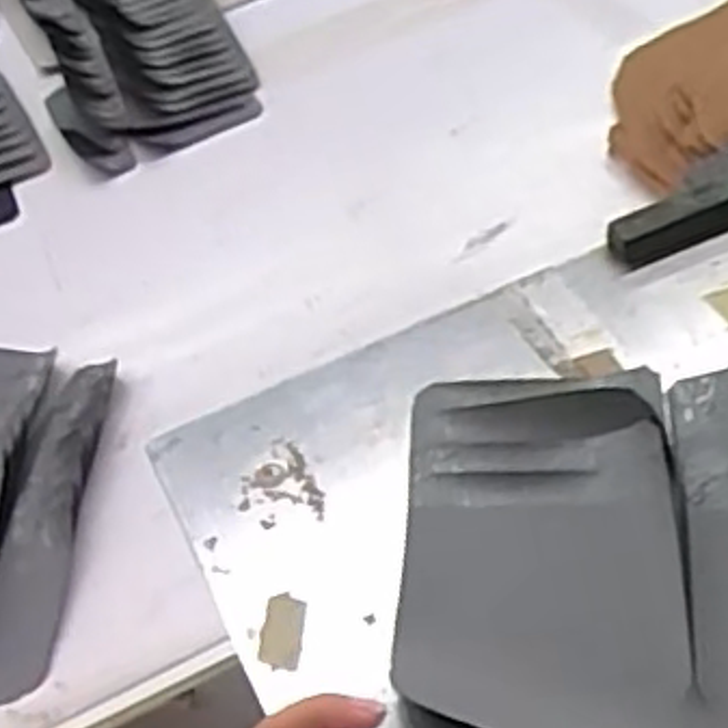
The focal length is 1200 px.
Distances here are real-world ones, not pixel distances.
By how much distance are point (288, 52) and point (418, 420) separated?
1.876 feet

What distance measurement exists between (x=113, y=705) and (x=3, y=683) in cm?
5.5

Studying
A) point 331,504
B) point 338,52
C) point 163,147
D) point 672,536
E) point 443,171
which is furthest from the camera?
point 338,52

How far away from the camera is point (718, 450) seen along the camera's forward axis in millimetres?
421

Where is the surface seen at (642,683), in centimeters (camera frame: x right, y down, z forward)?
(8.5, 9.7, 36.3)

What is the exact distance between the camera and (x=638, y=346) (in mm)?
466

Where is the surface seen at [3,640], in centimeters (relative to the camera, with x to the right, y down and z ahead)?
(-16.9, 13.0, 56.3)

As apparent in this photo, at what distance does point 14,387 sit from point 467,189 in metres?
0.29

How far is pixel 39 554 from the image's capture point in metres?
0.60

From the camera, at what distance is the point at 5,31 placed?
101.3 cm

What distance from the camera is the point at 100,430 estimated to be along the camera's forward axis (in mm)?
645

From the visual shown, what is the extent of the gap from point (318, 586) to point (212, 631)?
149 millimetres

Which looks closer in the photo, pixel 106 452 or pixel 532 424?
pixel 532 424

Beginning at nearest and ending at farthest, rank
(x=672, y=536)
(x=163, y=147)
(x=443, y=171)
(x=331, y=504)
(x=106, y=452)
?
(x=672, y=536)
(x=331, y=504)
(x=106, y=452)
(x=443, y=171)
(x=163, y=147)

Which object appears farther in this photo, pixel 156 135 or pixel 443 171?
pixel 156 135

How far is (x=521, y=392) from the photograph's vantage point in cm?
44.9

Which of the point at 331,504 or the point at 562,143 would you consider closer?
the point at 331,504

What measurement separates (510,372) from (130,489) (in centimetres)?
24.4

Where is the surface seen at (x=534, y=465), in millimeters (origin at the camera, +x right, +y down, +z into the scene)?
(61, 36, 428)

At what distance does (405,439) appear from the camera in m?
0.45

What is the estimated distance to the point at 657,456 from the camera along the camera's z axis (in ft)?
1.35

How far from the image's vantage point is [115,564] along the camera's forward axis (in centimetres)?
58.2

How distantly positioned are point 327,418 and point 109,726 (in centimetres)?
18.3
